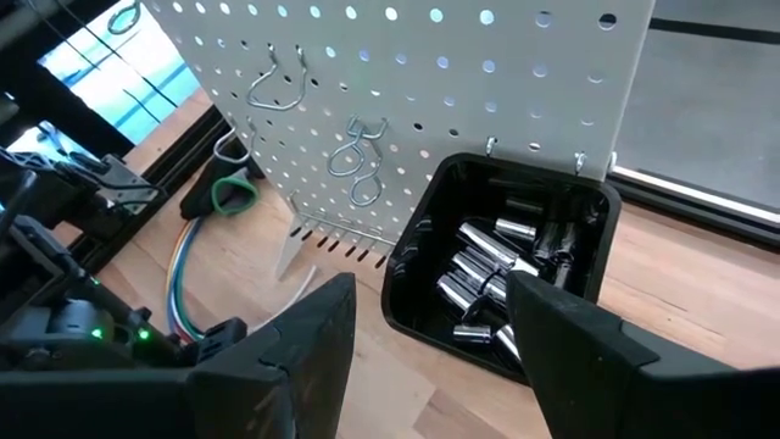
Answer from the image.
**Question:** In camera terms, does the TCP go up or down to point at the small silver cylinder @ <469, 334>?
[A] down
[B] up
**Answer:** [A] down

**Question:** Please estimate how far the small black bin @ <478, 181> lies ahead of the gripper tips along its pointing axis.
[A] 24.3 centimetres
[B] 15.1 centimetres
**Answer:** [B] 15.1 centimetres

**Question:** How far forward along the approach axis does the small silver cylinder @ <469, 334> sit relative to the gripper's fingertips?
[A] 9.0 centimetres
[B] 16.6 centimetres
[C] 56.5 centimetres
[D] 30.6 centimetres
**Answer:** [A] 9.0 centimetres

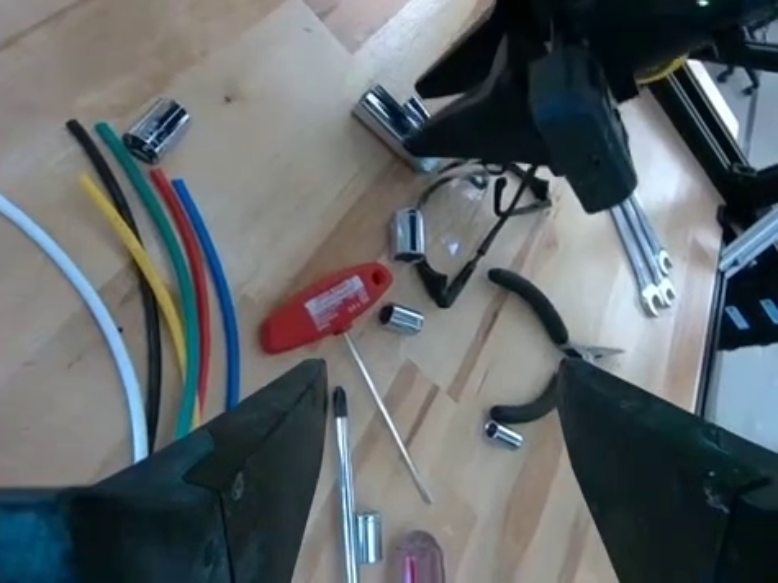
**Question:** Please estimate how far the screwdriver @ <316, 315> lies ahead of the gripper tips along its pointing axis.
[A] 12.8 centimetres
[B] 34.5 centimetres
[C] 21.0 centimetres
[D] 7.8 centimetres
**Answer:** [A] 12.8 centimetres

